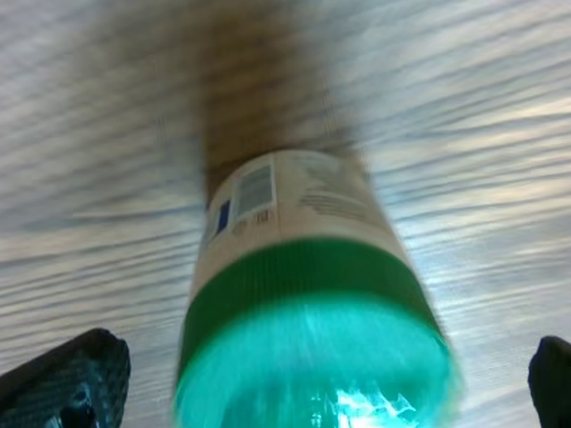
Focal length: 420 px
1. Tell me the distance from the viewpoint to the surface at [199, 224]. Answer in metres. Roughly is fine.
0.17 metres
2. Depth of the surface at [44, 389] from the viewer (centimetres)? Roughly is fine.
8 centimetres
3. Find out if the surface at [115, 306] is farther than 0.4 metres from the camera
no
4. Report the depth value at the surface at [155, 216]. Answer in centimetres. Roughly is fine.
17 centimetres
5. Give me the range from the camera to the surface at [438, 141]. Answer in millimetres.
158 millimetres
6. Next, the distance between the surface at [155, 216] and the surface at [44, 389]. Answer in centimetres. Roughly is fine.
10 centimetres
